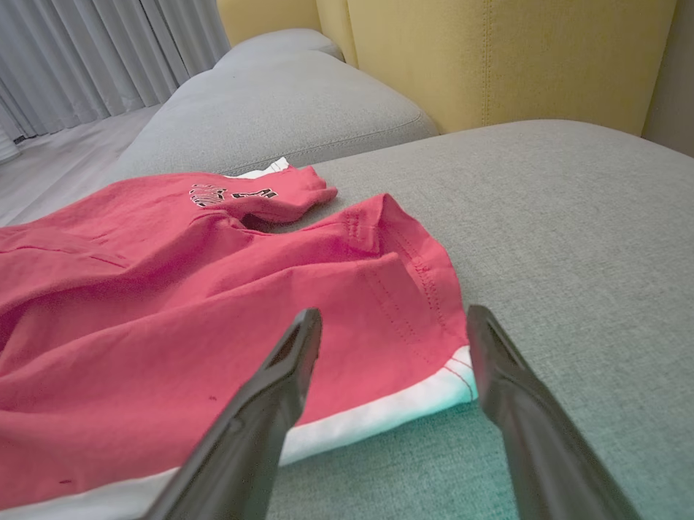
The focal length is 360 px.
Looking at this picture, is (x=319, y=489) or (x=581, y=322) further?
(x=581, y=322)

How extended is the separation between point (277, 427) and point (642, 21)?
653mm

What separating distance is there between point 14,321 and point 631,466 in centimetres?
25.7

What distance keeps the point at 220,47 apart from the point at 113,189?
3436mm

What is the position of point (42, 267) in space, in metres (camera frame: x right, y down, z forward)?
(-0.140, 0.004, 0.179)

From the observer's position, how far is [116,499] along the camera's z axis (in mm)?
128

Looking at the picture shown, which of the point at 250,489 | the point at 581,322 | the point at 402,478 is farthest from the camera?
the point at 581,322

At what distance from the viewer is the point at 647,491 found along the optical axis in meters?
0.097

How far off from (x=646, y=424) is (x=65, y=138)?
12.242 feet

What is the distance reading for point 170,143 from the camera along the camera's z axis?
617 millimetres

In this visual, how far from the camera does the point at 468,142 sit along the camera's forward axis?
353 millimetres

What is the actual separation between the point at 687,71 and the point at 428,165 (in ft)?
1.543

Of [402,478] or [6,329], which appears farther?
[6,329]

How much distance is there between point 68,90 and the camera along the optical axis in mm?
3182

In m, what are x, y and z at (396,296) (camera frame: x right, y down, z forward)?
(0.021, 0.015, 0.150)

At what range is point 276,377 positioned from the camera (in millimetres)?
78

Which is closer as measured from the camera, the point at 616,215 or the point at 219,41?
the point at 616,215

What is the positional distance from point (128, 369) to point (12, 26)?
4.046 metres

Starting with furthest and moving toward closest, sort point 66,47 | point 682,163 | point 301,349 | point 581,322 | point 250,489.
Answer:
1. point 66,47
2. point 682,163
3. point 581,322
4. point 301,349
5. point 250,489

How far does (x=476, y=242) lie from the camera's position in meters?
0.206

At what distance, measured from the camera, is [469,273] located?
186 mm

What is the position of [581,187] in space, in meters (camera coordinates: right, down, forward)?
(0.163, -0.052, 0.238)

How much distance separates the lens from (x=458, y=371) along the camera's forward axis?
126 mm
